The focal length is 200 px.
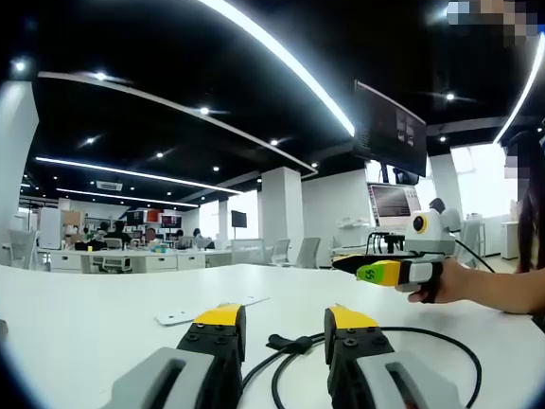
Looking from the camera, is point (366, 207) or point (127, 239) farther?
point (366, 207)

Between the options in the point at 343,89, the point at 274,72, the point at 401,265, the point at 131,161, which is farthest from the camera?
the point at 131,161

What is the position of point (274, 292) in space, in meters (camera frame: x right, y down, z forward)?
(0.005, 0.254, 0.544)

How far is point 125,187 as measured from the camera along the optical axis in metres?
5.34

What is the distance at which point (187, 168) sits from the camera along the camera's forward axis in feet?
15.83

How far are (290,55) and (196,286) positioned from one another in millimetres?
2065

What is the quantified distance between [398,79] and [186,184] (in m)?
5.84

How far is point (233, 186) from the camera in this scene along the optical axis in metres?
6.06

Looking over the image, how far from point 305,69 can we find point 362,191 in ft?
12.42

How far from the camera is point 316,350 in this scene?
0.694 ft

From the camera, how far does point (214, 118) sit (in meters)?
2.75

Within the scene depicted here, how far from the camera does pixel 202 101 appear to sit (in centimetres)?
260.5

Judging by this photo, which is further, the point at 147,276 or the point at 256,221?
the point at 256,221

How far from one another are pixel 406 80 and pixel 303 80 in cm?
160.7

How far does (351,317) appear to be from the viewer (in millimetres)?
90

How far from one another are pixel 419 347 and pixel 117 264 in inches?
157.45

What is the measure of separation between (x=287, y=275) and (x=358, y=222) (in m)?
1.75

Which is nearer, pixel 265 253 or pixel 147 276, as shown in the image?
pixel 147 276

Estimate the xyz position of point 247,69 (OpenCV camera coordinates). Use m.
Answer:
(-0.339, -1.719, 2.119)

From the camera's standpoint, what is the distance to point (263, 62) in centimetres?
201.9

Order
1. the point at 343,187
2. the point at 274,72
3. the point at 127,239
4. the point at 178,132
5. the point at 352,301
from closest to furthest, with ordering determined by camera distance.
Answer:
the point at 352,301 → the point at 274,72 → the point at 127,239 → the point at 178,132 → the point at 343,187

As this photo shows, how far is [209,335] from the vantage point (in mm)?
76

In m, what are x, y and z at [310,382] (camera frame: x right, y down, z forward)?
(0.037, 0.185, 0.145)
